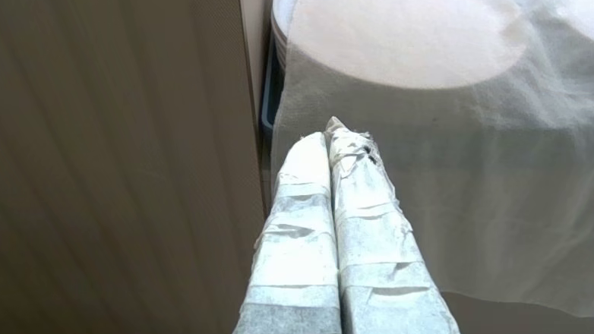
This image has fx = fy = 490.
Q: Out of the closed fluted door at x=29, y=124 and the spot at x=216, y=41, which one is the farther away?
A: The closed fluted door at x=29, y=124
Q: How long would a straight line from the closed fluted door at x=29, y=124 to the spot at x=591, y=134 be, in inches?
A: 18.3 inches
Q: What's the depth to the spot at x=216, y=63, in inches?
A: 13.4 inches
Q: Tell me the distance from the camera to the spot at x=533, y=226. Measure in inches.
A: 18.8 inches
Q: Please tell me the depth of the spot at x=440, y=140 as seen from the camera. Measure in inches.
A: 16.1 inches
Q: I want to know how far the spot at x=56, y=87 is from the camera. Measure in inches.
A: 14.2 inches
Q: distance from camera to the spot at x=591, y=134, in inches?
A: 16.2 inches
